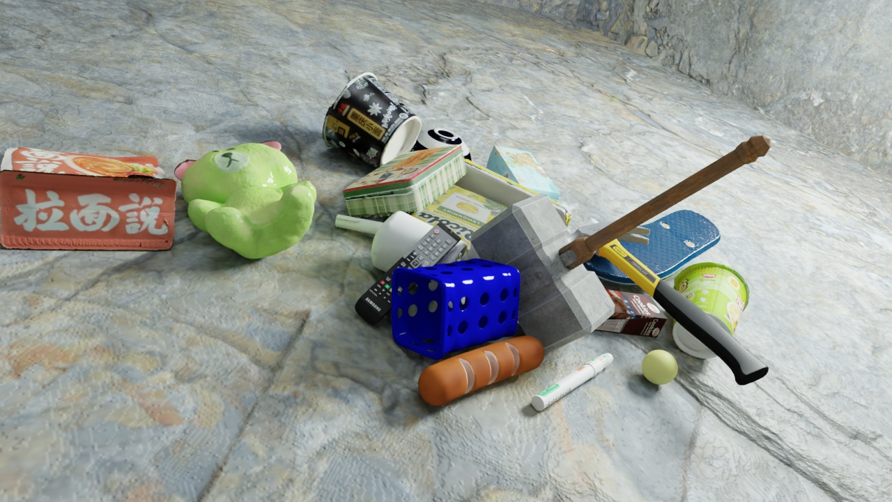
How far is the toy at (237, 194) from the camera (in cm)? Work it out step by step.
Edge pixels: (181, 193), (317, 193)
True size ≈ 16.1 cm
Size in pixels = 317 - 181 = 136 px
Focal length ≈ 640 px
Depth = focal length · true size / size in pixels = 640 · 16.1 / 136 = 75.8 cm
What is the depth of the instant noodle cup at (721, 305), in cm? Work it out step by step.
Edge pixels: (710, 261), (710, 358)
True size ≈ 12.8 cm
Size in pixels = 358 - 261 = 97 px
Depth = focal length · true size / size in pixels = 640 · 12.8 / 97 = 84.5 cm
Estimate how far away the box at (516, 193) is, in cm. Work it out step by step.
Edge pixels: (465, 174), (569, 221)
True size ≈ 17.9 cm
Size in pixels = √((569 - 465)² + (221 - 174)²) = 114 px
Depth = focal length · true size / size in pixels = 640 · 17.9 / 114 = 100.5 cm
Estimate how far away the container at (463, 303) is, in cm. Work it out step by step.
Edge pixels: (390, 309), (518, 309)
True size ≈ 13.7 cm
Size in pixels = 518 - 390 = 128 px
Depth = focal length · true size / size in pixels = 640 · 13.7 / 128 = 68.5 cm
